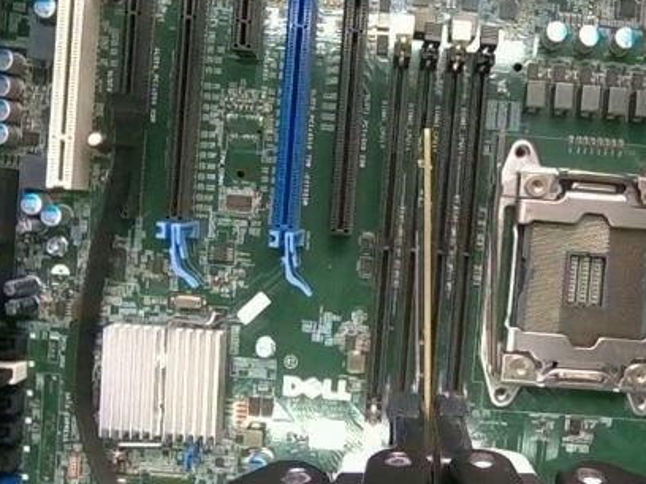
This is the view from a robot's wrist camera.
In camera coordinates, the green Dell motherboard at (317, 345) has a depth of 24.4 cm.
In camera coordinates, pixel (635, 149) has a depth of 22.9 cm.
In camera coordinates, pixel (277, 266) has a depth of 24.4 cm.
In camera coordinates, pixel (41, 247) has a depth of 25.2 cm.
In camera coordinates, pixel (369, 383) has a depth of 24.1 cm.
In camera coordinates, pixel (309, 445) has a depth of 24.7 cm.
